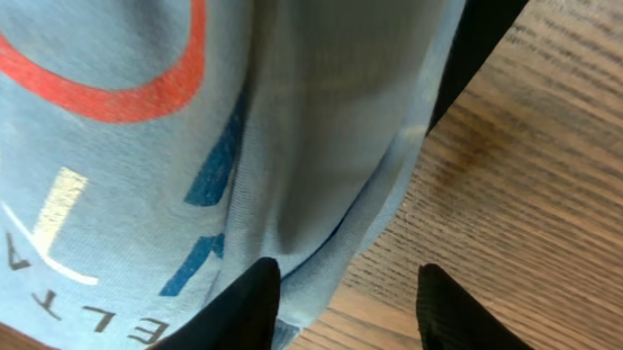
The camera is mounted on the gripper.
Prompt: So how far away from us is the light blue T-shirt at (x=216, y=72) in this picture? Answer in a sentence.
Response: I'd say 7.5 cm.

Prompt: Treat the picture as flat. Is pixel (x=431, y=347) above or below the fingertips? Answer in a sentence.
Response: Pixel (x=431, y=347) appears below the fingertips in the picture.

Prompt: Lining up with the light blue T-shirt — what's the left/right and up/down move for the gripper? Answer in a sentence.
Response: Shift 2.7 cm to the left and 5.3 cm up.

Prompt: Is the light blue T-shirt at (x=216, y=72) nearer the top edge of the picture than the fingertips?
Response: Yes.

